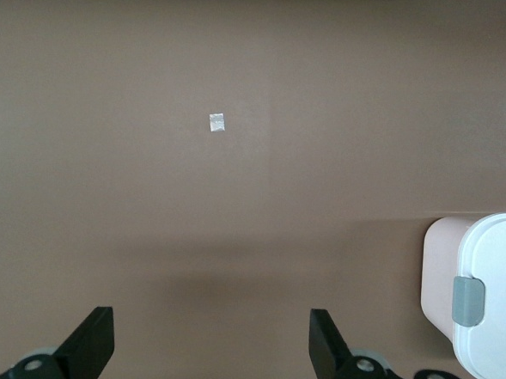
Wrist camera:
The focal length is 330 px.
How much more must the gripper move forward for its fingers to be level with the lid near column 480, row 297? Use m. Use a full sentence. In the pointing direction, the distance still to close between the jaws and the lid near column 480, row 297 is 0.270m.
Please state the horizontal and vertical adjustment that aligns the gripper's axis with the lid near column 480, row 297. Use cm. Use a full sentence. The alignment correction needed for the lid near column 480, row 297 in the gripper's own frame is 34.0cm right and 10.6cm down.
